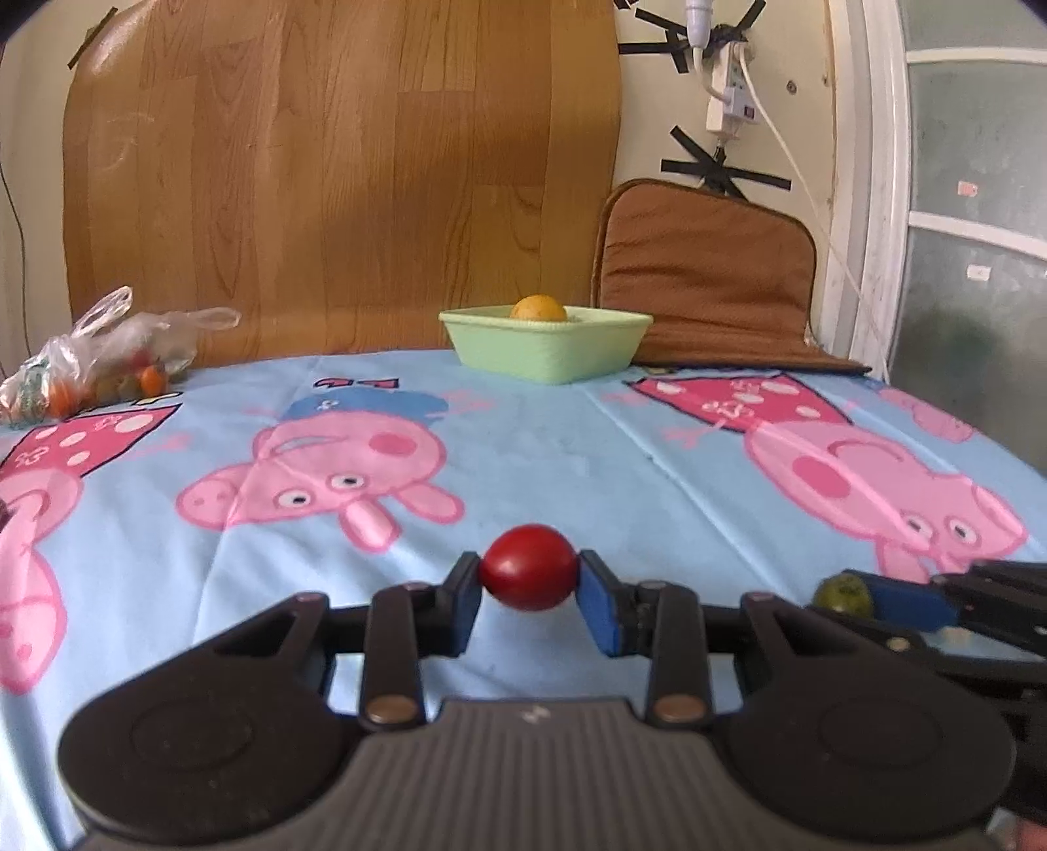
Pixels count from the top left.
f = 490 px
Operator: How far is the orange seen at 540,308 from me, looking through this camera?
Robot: 50.6 cm
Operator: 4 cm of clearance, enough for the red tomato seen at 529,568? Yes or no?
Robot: Yes
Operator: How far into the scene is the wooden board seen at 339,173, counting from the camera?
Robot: 46.7 cm
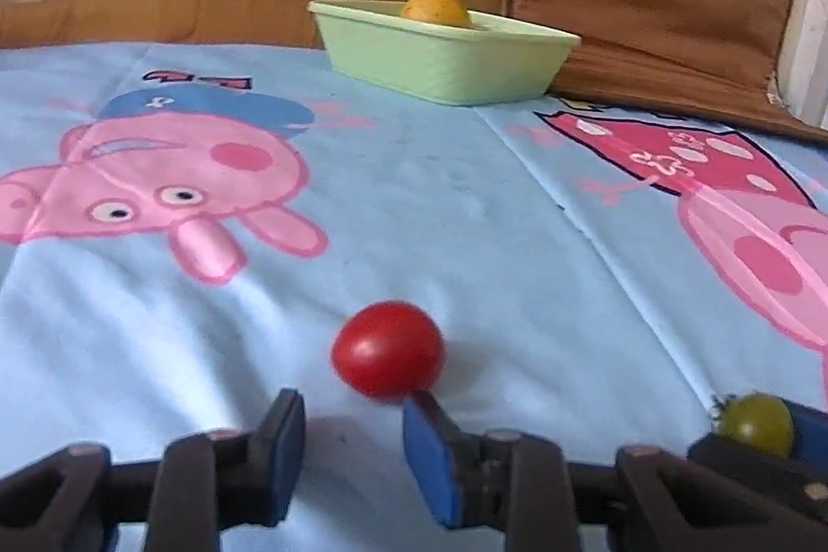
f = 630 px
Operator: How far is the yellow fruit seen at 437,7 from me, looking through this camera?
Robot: 49.1 cm
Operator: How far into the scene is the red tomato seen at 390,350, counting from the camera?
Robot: 16.7 cm
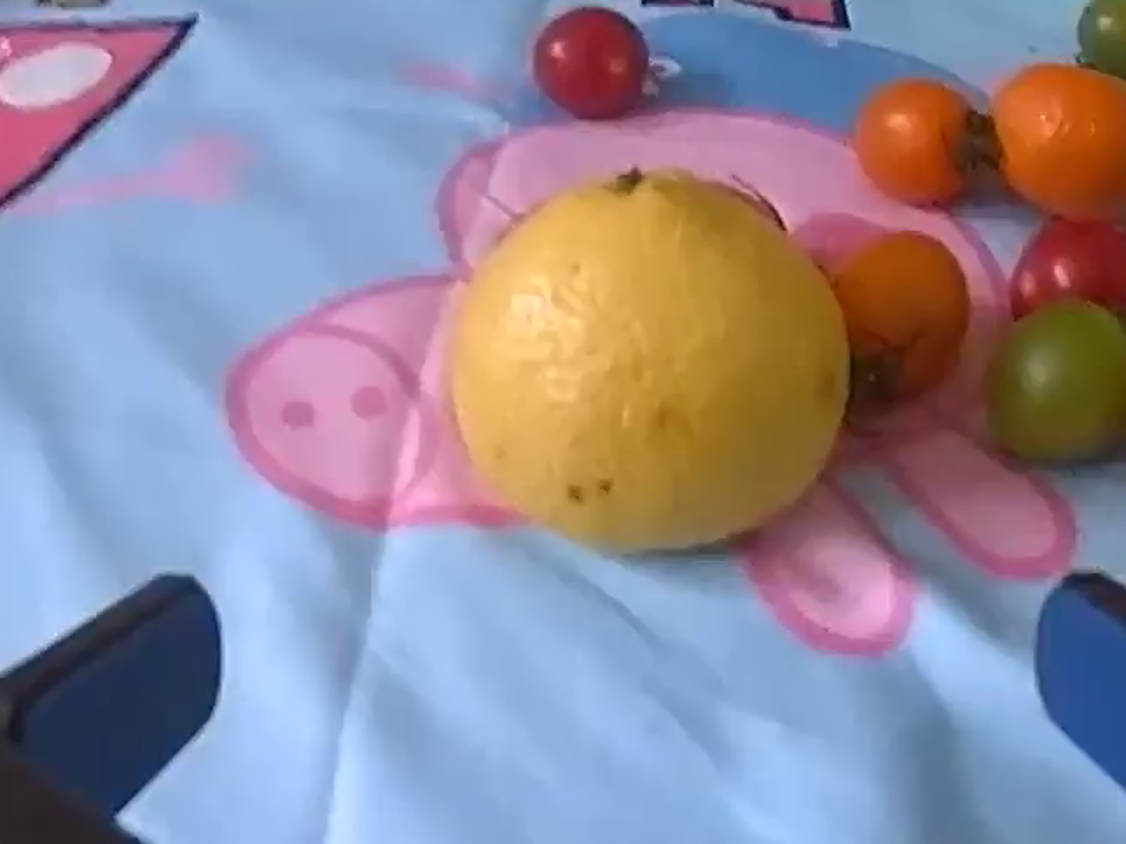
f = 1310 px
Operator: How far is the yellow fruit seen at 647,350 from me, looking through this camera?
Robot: 19.2 cm
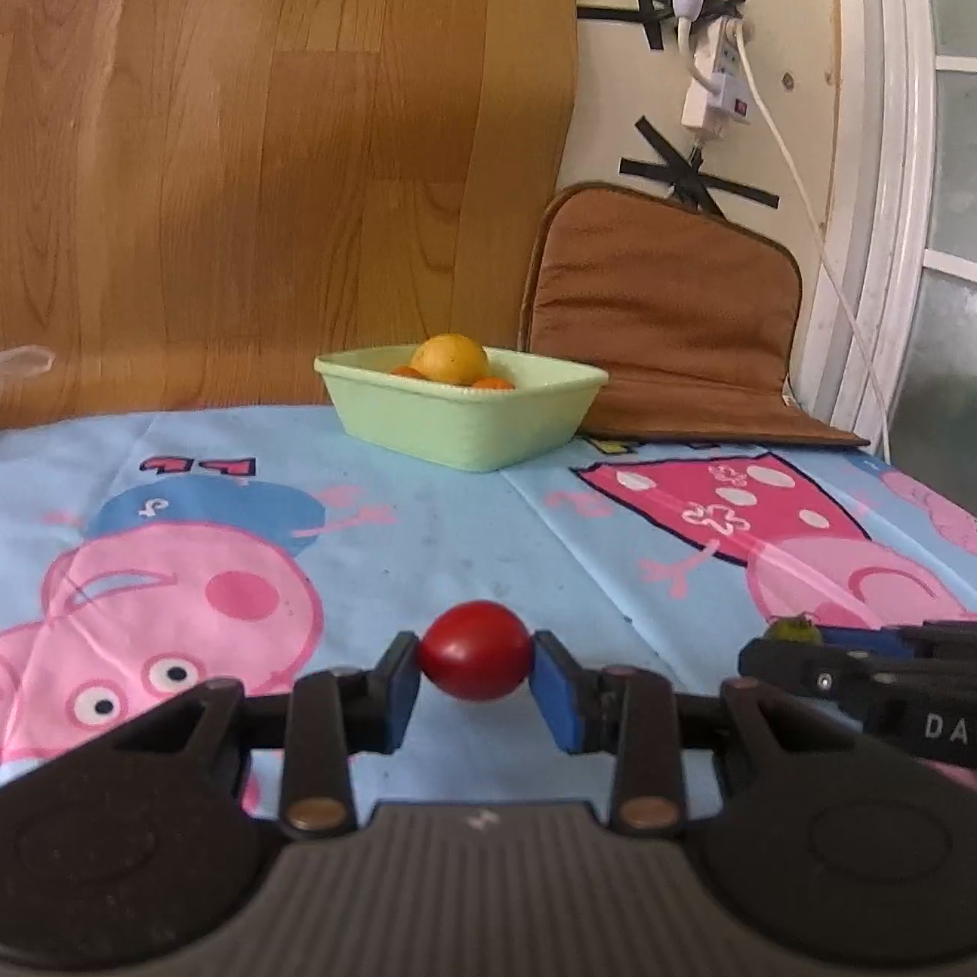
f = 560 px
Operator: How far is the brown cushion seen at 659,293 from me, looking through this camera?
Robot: 53.9 cm
